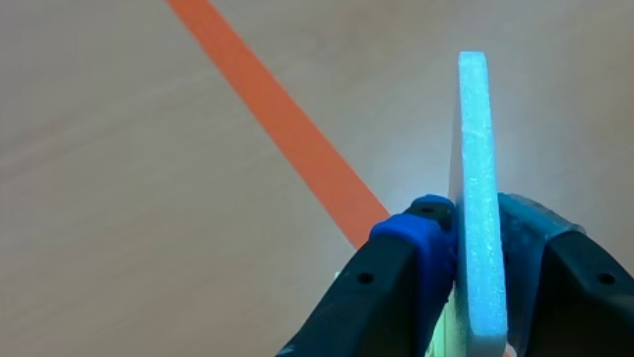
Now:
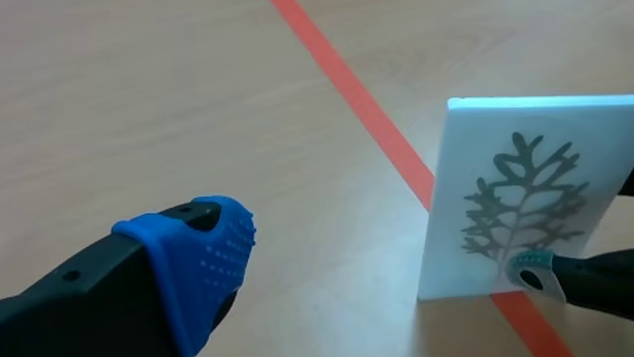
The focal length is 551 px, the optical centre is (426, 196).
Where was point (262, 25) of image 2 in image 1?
[127, 4]
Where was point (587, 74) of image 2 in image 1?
[613, 13]
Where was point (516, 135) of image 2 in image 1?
moved
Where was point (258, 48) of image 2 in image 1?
[117, 36]
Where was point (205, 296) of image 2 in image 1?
on the gripper
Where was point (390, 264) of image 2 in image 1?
out of view
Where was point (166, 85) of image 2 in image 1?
out of view
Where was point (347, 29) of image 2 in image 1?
out of view
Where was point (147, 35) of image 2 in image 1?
out of view
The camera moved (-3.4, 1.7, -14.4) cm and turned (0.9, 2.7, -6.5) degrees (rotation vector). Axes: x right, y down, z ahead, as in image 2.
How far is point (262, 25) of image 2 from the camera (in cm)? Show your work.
Match in image 1: (127, 4)
Lens distortion: small
With the camera's turn undone = (127, 4) rotated by (-0.9, -2.7, 6.5) degrees = (118, -26)
Shift in x = 118 − 262 = -144 px
Pixels from centre = 118 − 426 = -308 px
Depth = (focal length × move right − pixels from centre × move ahead) / shift = (551 × (-3.4) − (-308) × (-14.4)) / (-144) = (-1873.4 − 4435.2) / (-144) = -6308.6 / (-144) = 43.8 cm
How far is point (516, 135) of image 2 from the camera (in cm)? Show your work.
Match in image 1: it moved, so can't triangulate
Depth by eye ≈ 20.7 cm
